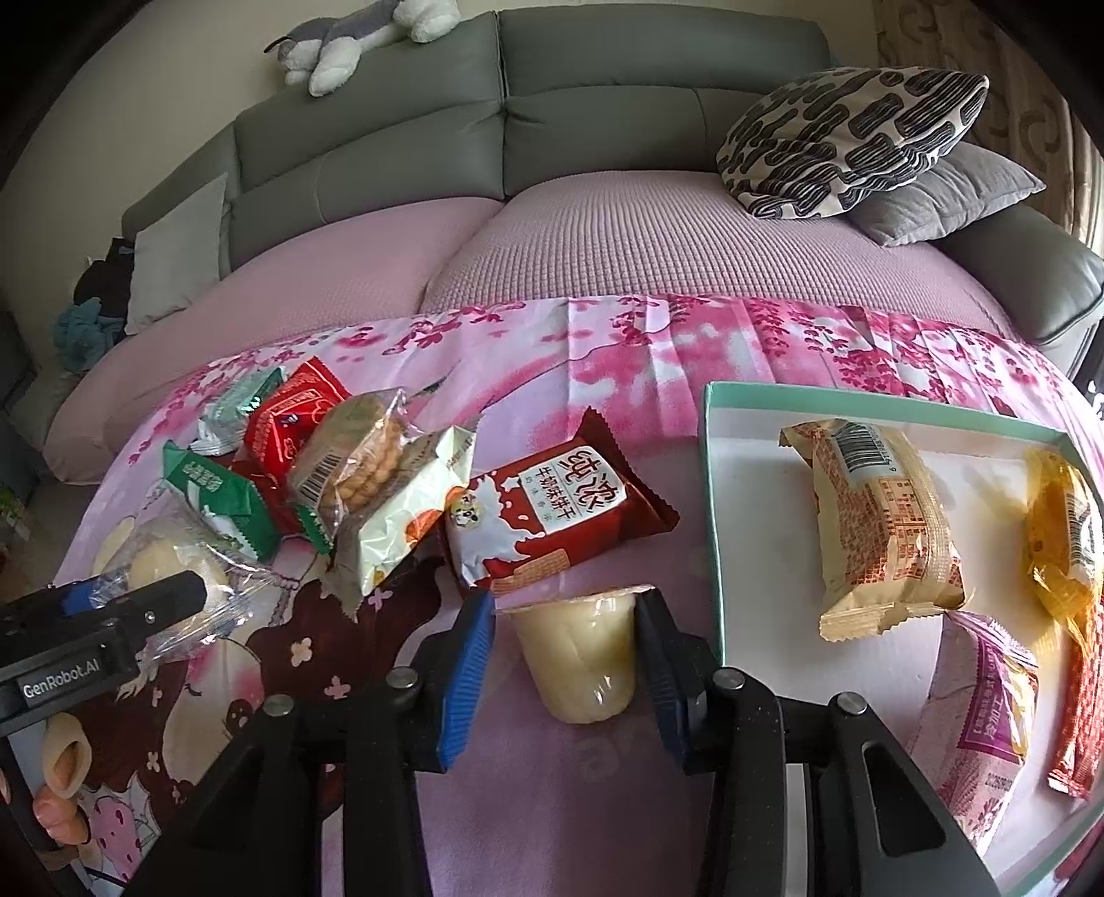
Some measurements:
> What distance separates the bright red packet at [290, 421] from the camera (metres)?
0.166
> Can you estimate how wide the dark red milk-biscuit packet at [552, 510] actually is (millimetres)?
46
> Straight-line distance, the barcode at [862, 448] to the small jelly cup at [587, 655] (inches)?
4.6
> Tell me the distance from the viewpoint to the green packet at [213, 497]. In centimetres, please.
14.8
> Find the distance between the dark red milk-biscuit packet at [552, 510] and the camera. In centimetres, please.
14.5
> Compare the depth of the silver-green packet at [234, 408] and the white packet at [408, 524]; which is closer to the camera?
white packet
